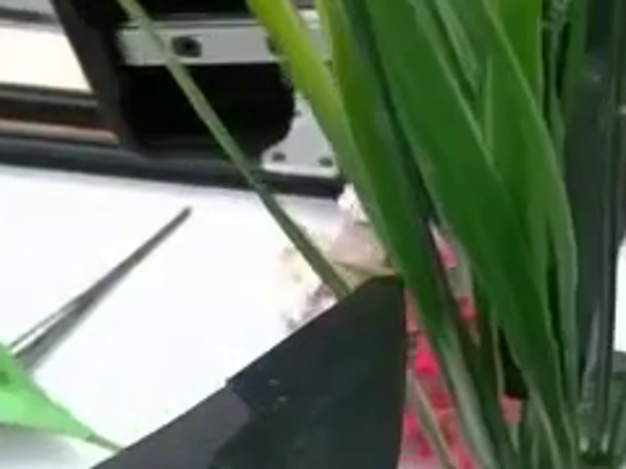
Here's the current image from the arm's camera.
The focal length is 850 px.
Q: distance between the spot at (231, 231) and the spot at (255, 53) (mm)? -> 366 millimetres.
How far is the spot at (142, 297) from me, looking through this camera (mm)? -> 499 millimetres.
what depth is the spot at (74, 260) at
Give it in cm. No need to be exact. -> 52 centimetres.
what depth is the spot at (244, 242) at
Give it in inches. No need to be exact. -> 21 inches.
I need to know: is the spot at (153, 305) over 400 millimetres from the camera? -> Yes.
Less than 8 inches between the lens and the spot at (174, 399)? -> No.
